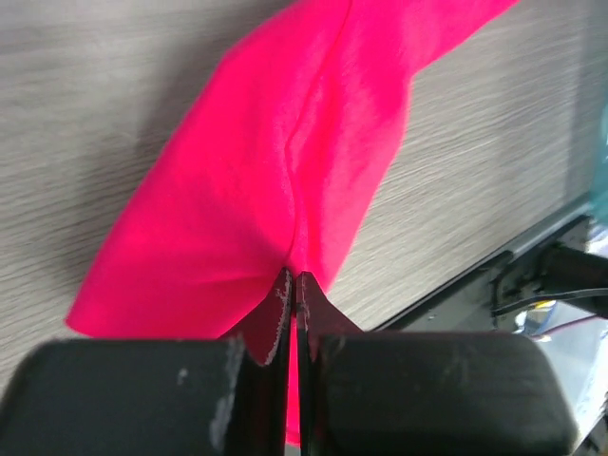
In this photo, of the surface at (199, 131) and the surface at (537, 100), the one closer to the camera is the surface at (199, 131).
In this image, the depth of the surface at (34, 114) is roughly 149 mm.
Of the surface at (264, 142) and the surface at (581, 95), the more remote from the camera is the surface at (581, 95).
Measured from the camera, the surface at (331, 28) is 161 mm away.
The camera's distance to the surface at (390, 251) comes out to 291 mm.
